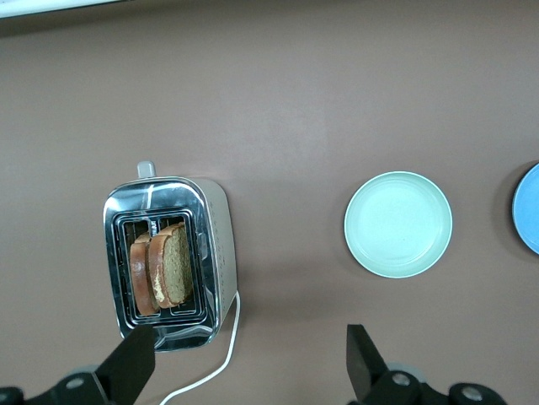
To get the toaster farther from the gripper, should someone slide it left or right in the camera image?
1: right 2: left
2
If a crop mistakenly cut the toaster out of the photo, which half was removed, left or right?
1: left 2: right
1
